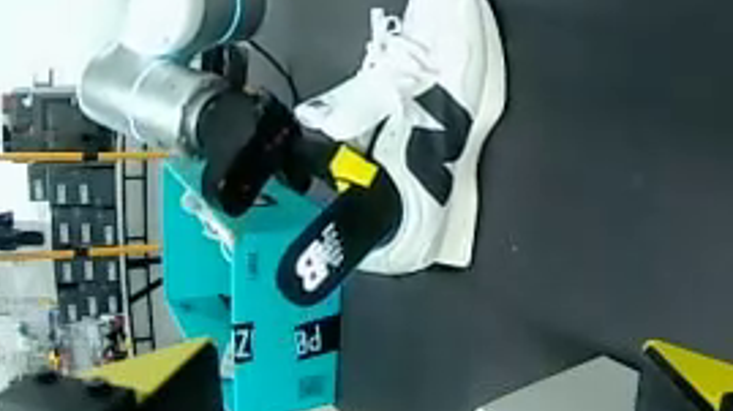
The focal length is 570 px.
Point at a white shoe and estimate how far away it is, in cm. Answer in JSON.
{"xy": [429, 83], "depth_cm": 50.0}
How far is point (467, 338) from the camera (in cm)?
55.5
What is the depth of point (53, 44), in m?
2.74
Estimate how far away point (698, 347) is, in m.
0.36
